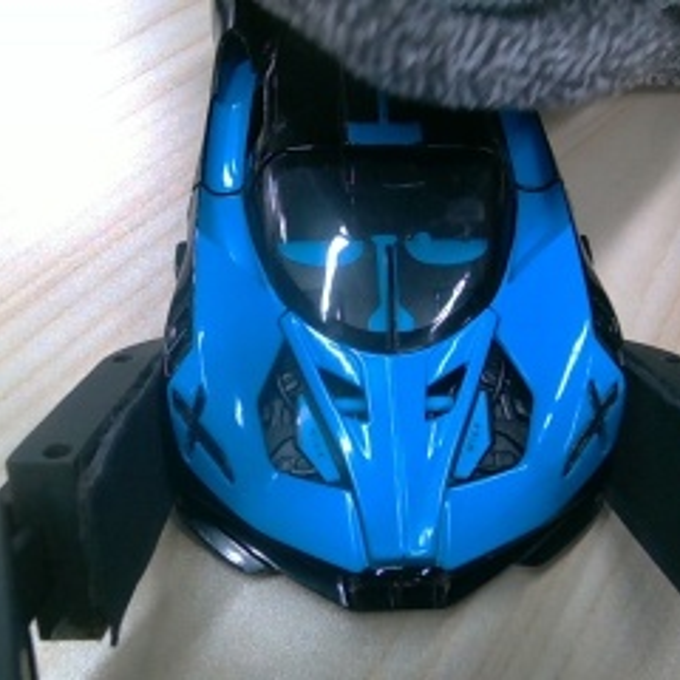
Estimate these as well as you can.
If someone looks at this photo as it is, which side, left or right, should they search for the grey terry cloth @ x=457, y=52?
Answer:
right
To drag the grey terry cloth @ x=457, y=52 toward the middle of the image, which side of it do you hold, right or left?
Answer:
left
